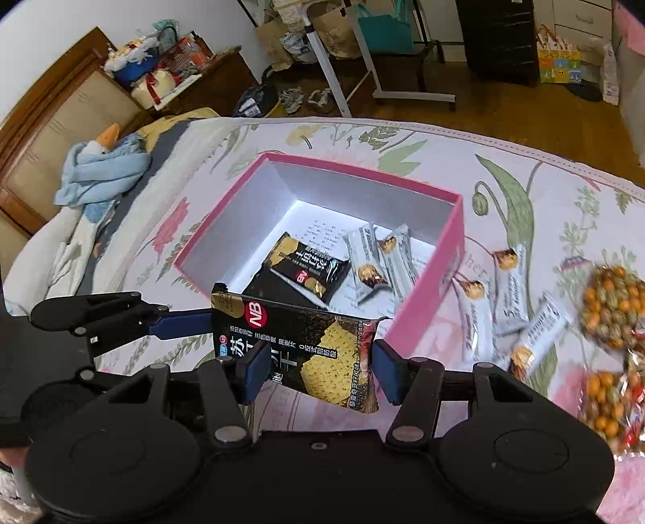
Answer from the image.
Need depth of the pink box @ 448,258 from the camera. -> 25.9 cm.
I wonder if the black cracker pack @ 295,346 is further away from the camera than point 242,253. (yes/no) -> No.
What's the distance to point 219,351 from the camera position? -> 20.3 cm.
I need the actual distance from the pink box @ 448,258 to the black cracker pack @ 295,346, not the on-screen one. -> 17.5 cm.
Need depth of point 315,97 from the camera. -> 132.3 cm.
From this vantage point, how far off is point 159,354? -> 45.0 cm.
